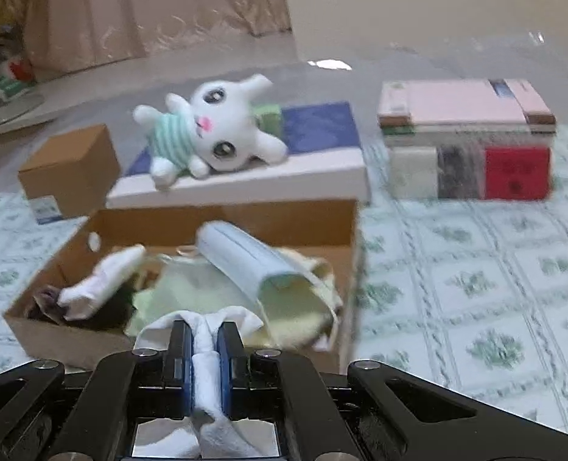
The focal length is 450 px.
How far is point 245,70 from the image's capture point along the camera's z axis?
1336 mm

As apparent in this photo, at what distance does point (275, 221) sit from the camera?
1.685ft

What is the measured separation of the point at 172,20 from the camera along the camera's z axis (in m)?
1.95

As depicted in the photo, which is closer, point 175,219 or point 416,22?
point 175,219

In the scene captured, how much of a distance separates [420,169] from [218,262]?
0.953ft

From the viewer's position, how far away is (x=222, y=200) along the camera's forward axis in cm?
59.0

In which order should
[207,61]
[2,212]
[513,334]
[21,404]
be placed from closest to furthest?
[21,404]
[513,334]
[2,212]
[207,61]

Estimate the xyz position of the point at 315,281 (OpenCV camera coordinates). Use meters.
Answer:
(0.030, 0.049, 0.432)

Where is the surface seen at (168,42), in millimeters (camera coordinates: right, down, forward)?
(-527, -908, 2005)

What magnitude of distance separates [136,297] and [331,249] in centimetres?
22.3

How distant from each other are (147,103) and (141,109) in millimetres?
662

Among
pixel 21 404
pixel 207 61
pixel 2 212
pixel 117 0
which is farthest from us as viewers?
pixel 117 0

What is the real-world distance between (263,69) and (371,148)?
673 millimetres

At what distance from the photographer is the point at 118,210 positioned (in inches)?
21.71

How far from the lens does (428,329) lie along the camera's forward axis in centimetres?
39.6

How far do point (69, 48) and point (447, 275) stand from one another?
7.306 ft

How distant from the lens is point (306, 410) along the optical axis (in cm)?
7.4

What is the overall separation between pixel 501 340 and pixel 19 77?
233.3cm

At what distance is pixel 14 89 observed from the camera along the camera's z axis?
1808 mm

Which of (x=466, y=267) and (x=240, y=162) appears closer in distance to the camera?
(x=466, y=267)

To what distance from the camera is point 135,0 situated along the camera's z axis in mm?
1881

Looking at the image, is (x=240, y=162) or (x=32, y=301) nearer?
(x=32, y=301)

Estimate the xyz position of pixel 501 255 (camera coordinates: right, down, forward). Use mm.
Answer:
(240, 27, 458)
